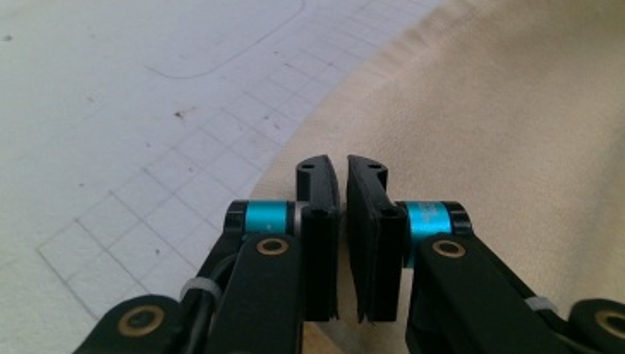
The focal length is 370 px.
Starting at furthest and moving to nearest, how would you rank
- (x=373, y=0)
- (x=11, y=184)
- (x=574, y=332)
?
(x=373, y=0), (x=11, y=184), (x=574, y=332)

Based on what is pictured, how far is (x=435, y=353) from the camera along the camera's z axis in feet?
0.229

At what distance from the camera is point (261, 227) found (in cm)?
8.6

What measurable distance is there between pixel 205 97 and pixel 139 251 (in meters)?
0.106

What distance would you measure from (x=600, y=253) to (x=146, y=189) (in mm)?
209

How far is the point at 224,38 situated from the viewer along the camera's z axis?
269 mm

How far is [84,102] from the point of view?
0.222 metres

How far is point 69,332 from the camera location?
0.145 meters

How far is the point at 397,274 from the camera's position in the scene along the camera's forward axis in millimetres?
83

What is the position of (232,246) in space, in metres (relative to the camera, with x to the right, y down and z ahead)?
(-0.017, 0.015, 0.081)

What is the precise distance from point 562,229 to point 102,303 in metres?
0.201

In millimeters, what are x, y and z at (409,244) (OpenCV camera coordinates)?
(21, 15, 83)

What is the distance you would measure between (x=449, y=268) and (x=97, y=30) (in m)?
0.300

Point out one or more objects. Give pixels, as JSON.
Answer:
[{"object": "cloth", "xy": [540, 93]}]

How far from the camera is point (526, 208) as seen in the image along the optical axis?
171 mm

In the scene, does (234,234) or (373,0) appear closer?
(234,234)

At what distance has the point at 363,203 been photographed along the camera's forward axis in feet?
0.290

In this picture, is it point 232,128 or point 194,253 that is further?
point 232,128
